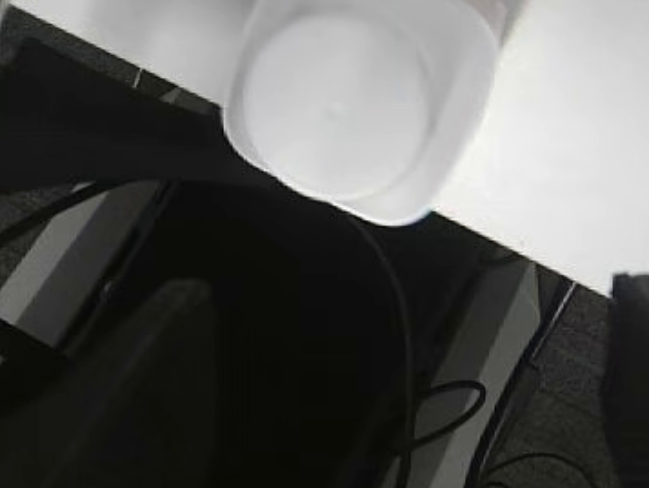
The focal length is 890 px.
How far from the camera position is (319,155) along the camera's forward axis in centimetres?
18.7

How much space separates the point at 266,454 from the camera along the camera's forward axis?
55.1cm

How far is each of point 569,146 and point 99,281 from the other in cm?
48.7

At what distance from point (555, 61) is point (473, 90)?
98 millimetres

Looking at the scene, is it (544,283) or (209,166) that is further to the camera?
(544,283)

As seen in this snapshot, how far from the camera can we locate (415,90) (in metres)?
0.18

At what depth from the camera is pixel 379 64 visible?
181 mm

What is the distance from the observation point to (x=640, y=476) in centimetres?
10.6

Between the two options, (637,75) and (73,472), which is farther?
(637,75)

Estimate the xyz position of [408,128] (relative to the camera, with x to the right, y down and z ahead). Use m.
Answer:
(0.017, -0.024, 0.183)

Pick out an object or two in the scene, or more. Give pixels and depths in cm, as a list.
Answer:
- cap [335,110]: 18.4 cm

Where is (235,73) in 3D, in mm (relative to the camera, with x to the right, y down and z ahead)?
(-22, -41, 218)

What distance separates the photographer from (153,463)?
101mm

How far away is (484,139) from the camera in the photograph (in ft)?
1.00

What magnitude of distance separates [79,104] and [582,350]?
899 mm

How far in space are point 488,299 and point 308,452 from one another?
0.32m

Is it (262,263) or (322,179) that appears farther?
(262,263)

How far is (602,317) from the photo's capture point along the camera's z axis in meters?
1.00
